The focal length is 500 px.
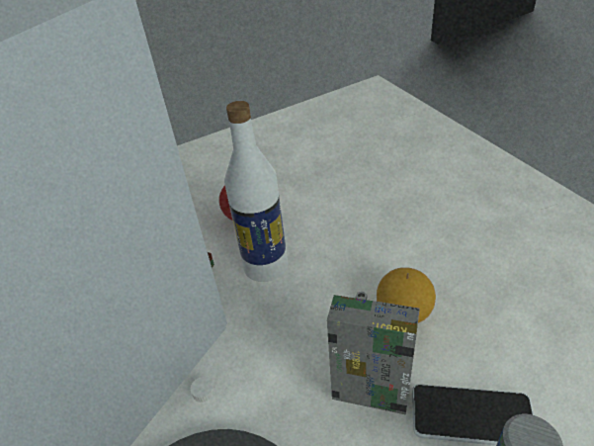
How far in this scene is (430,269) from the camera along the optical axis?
0.82 meters

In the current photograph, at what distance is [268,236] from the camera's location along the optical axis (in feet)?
2.51

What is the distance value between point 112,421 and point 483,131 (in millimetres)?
2278

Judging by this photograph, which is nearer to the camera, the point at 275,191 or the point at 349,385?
the point at 349,385

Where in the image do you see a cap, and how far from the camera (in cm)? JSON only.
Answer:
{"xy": [202, 389], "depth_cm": 67.5}

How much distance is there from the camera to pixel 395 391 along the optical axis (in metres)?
0.61

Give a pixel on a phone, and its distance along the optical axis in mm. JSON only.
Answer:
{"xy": [465, 412], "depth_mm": 628}

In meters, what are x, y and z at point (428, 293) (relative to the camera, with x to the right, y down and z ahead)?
(0.182, 0.098, 0.700)

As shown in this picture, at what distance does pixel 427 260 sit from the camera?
32.82 inches

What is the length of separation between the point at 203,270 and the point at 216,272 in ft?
0.62

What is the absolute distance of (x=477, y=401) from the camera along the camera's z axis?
0.64 m

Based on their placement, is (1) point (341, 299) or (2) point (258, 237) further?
(2) point (258, 237)

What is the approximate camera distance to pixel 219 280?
838mm

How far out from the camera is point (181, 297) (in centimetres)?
63.9

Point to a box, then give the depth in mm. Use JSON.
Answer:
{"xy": [372, 352], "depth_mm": 568}

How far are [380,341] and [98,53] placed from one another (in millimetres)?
397

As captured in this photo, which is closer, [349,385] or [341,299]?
[341,299]

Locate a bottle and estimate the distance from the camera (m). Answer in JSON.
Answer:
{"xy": [254, 201], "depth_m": 0.713}

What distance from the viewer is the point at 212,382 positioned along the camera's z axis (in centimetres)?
68.2

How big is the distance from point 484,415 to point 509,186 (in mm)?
485

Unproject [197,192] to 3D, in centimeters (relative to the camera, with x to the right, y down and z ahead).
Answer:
(-20.3, -6.2, 102.2)
